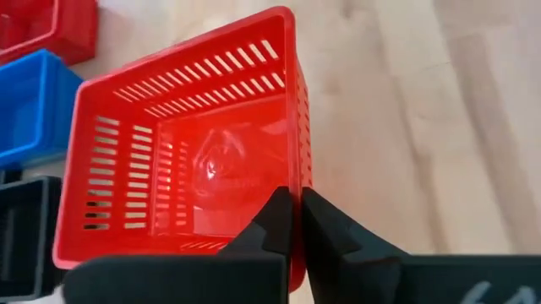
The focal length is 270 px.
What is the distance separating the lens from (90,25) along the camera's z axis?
376 mm

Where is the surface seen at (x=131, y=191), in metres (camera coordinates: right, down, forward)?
(-0.099, 0.026, 0.192)

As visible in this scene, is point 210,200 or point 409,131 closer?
point 210,200

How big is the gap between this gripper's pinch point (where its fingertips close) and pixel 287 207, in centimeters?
2.5

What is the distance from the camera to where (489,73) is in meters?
0.215

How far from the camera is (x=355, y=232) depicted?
2.67 inches

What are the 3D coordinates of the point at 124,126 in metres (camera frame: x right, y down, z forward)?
(-0.106, -0.020, 0.196)

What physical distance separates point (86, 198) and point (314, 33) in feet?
0.789

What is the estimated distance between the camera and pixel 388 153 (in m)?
0.229

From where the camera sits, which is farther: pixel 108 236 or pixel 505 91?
pixel 505 91

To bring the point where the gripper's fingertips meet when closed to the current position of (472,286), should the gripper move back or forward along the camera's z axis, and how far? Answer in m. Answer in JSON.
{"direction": "back", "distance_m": 0.074}

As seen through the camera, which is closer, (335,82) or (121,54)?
(335,82)

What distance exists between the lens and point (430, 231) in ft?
0.682

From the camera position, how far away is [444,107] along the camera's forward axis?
8.72 inches

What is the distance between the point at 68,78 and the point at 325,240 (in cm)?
37.6

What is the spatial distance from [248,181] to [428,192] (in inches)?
5.60

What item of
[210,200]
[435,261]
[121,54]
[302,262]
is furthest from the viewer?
[121,54]

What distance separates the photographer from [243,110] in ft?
0.618

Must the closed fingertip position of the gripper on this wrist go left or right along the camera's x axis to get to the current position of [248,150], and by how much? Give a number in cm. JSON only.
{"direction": "left", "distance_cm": 2.6}

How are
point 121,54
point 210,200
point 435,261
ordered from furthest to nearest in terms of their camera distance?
point 121,54 → point 210,200 → point 435,261

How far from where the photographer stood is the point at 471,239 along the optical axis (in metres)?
0.199

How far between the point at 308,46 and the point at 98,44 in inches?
11.97

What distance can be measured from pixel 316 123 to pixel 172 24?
0.230m

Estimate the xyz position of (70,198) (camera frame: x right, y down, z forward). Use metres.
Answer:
(-0.120, 0.026, 0.161)

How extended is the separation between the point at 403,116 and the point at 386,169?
4.7 centimetres

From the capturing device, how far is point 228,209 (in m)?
0.182

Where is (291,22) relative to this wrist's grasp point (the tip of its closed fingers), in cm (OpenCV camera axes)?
(-0.2, -7.7, 0.9)
